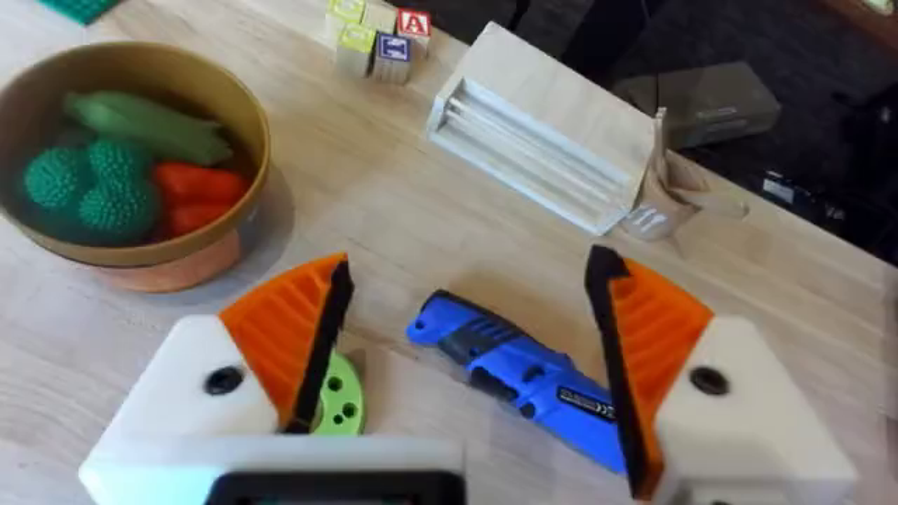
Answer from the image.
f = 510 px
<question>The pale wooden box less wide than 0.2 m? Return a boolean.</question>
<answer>True</answer>
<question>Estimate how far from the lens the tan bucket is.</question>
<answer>0.274 m.</answer>
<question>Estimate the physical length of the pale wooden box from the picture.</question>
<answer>0.183 m.</answer>
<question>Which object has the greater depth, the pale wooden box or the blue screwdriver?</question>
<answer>The pale wooden box.</answer>
